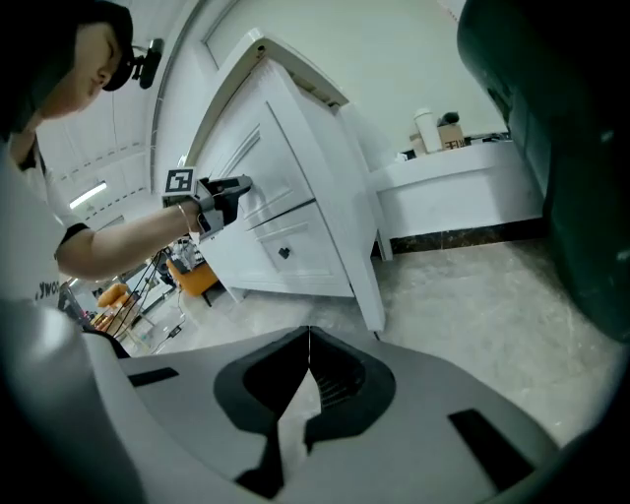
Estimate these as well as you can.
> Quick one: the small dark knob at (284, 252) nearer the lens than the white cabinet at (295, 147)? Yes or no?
No.
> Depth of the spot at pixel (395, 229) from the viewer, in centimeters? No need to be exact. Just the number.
65
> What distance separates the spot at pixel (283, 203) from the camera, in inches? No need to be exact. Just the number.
13
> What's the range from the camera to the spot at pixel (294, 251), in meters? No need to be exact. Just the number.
0.39
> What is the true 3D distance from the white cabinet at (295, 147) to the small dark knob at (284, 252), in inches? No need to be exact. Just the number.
10
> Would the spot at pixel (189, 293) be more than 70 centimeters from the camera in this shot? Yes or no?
Yes.
